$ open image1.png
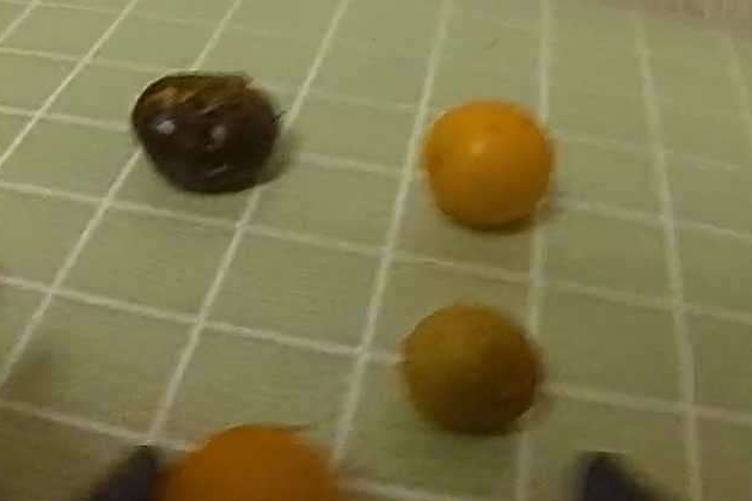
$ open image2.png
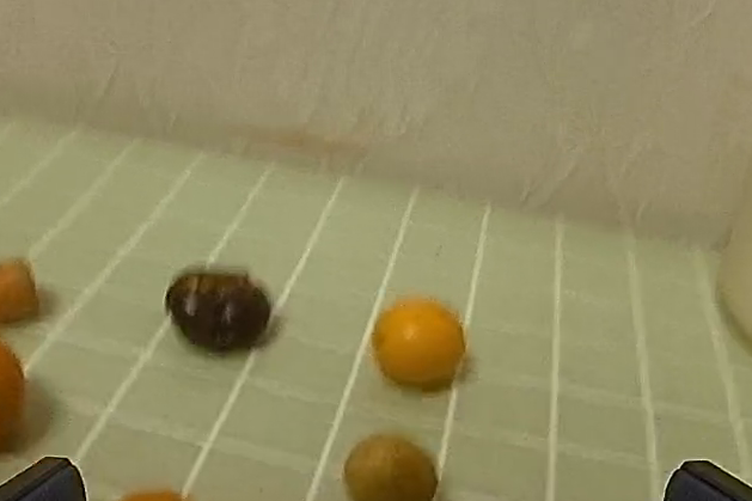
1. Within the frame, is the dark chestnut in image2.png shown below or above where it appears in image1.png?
below
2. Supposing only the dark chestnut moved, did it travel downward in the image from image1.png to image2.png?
yes
